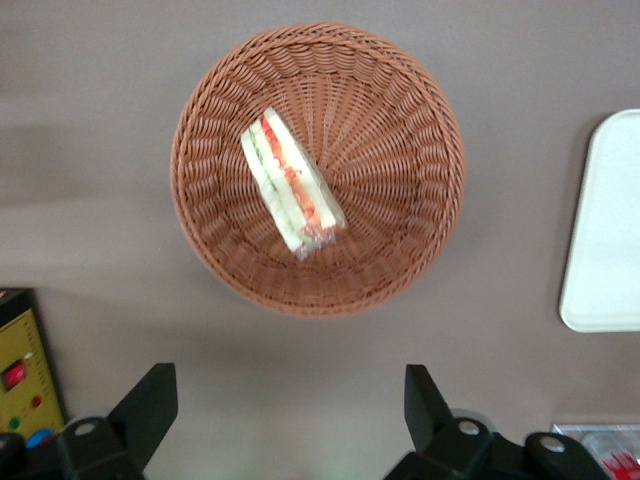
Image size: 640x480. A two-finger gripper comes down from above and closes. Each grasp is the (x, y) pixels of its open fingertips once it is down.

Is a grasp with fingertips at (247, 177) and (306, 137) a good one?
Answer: Yes

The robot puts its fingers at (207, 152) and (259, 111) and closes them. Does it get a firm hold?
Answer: No

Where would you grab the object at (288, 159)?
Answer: [[252, 214], [330, 163]]

